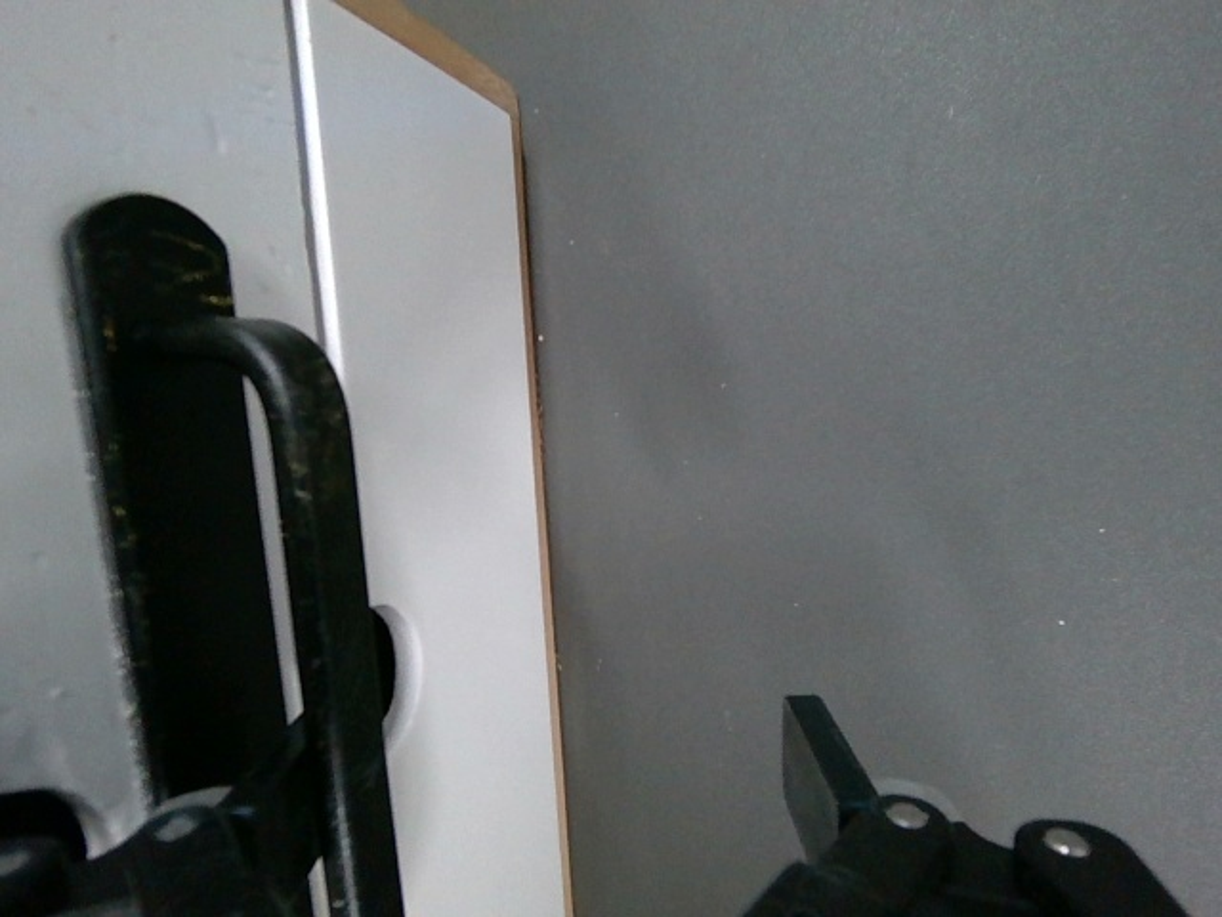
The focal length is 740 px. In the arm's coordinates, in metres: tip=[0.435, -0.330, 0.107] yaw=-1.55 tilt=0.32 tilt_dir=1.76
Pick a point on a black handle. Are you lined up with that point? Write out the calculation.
Black handle: at (314, 629)
Going straight down, the gripper lands at: (688, 590)
Gap right in the image ≈ -0.023 m
Gap up in the image ≈ 0.042 m (measured in the arm's xy plane; from this camera angle, the point appears below the landing spot)
Image right, in the arm's axes = (cos(yaw), sin(yaw)) = (cos(-1.55), sin(-1.55)) = (0.021, -1.000)
Image up, in the arm's axes = (-sin(yaw), cos(yaw)) = (1.000, 0.021)
Move = gap right · image right + gap up · image up = -0.023 · (0.021, -1.000) + 0.042 · (1.000, 0.021) = (0.042, 0.024) m
Goal = tip + move = (0.435, -0.330) + (0.042, 0.024) = (0.477, -0.306) m
Length of the move = √(0.042² + 0.024²) = 0.048 m
Lined up (within 0.02 m)? 0.048 ≥ 0.02, so no
